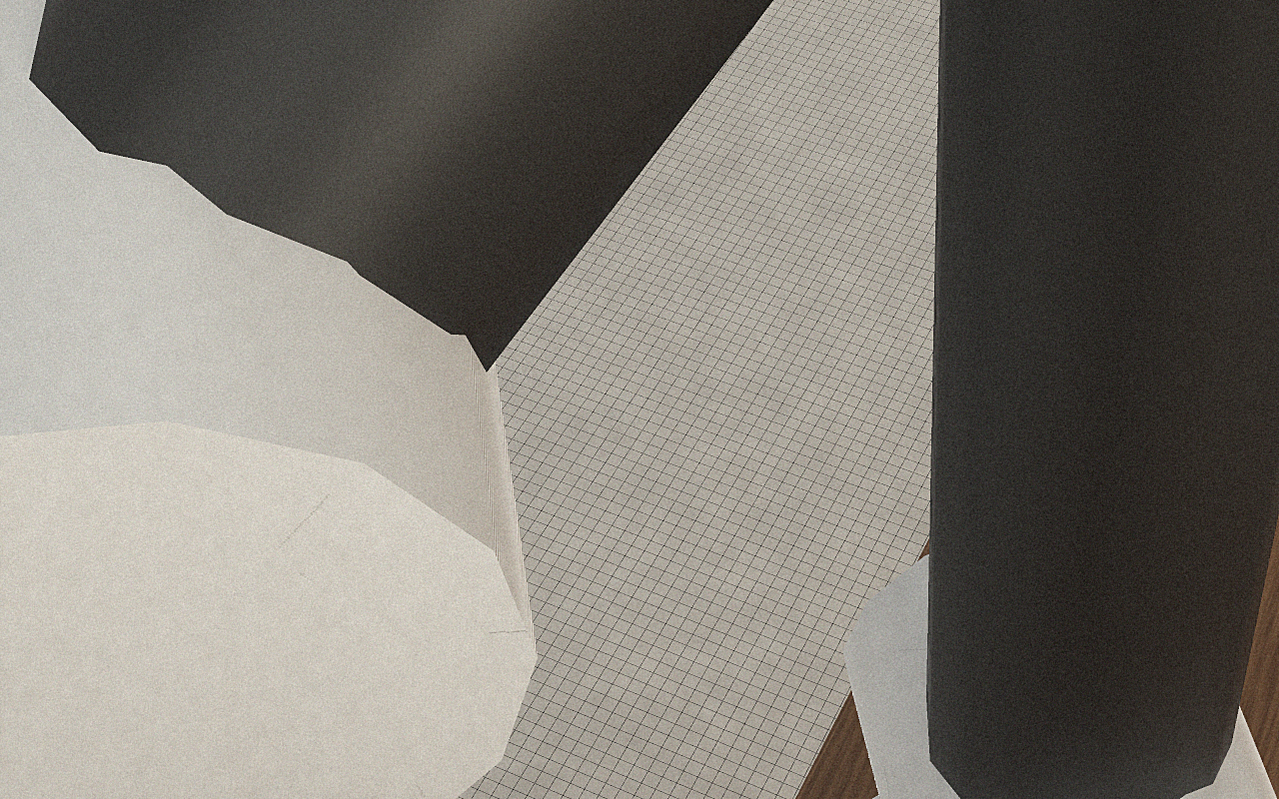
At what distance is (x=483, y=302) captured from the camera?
27.1 cm

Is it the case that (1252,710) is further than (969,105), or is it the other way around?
(1252,710)

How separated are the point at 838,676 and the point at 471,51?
1.297m

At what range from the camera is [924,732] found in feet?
1.815

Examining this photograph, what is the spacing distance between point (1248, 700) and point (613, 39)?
1.749ft

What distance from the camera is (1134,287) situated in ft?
1.259

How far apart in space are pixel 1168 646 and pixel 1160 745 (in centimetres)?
3.9

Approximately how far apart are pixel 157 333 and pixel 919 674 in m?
0.357

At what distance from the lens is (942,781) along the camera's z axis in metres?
0.542

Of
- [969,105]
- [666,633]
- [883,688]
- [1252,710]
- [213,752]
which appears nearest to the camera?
[213,752]

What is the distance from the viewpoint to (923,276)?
1792 mm

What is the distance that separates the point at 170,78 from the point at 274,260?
0.080 feet

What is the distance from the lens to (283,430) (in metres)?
0.234

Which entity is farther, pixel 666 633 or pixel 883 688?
pixel 666 633

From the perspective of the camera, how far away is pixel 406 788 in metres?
0.283

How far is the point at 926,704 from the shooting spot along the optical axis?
0.555 metres

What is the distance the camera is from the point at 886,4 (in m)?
2.038

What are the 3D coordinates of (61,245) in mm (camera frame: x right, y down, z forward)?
(-64, -17, 245)

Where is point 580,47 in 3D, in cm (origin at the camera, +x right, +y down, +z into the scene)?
(-0.7, -4.1, 25.6)

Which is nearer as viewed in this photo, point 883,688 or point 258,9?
point 258,9

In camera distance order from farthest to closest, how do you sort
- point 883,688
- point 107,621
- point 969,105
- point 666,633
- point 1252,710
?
point 666,633 > point 1252,710 > point 883,688 > point 969,105 > point 107,621

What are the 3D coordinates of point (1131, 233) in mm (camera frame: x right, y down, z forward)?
(84, -28, 375)

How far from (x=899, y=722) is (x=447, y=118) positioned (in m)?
0.340
